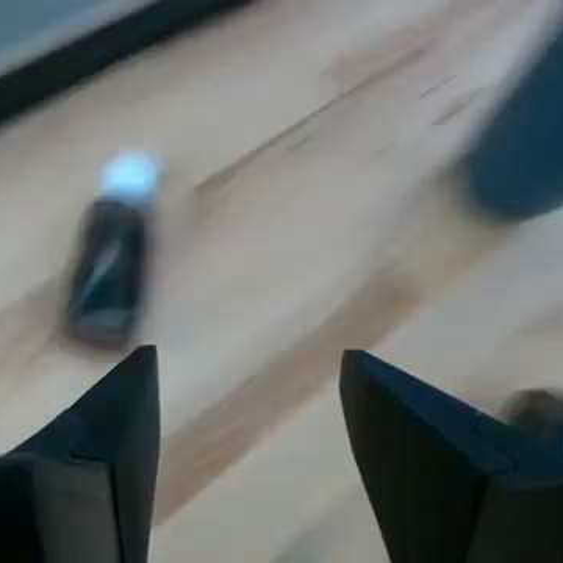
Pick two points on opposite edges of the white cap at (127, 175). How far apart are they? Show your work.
Actual span ≈ 3.0 cm
Endpoints: (104, 171), (159, 182)
Span in the image = √((159 - 104)² + (182 - 171)²) = 56 px
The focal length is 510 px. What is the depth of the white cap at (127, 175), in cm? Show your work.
Distance from the camera = focal length × actual span / span in the image = 510 × 3.0 / 56 = 27.3 cm
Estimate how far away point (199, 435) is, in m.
0.25
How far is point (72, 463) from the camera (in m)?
0.06
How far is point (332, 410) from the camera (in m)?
0.26
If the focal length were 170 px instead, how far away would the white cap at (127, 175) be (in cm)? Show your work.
Distance from the camera = focal length × actual span / span in the image = 170 × 3.0 / 56 = 9.1 cm
